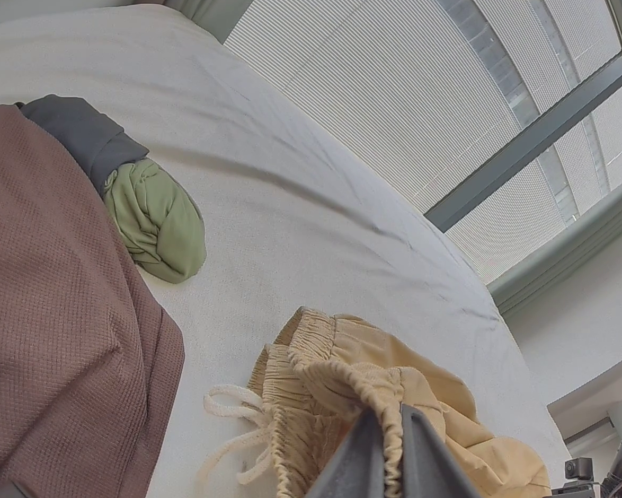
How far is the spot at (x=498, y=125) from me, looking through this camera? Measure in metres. 1.127m
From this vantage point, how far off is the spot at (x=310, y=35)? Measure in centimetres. 94.7cm
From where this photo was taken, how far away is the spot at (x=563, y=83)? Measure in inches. 36.2in
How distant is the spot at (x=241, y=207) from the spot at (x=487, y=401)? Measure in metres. 0.632m
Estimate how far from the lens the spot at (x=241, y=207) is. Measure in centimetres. 39.8cm
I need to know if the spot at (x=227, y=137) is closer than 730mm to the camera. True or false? true
